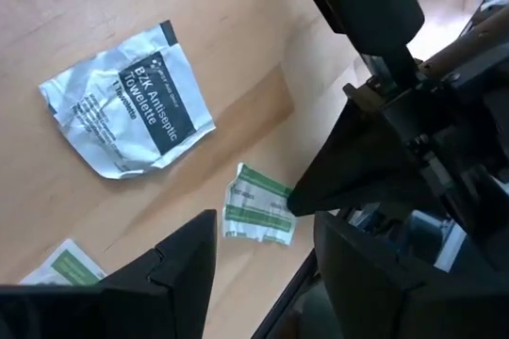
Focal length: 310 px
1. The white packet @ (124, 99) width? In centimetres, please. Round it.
6
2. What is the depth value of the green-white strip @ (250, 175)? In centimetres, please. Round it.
17
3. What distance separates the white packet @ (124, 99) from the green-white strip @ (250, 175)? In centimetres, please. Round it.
8
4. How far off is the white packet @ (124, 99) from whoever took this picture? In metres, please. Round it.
0.11
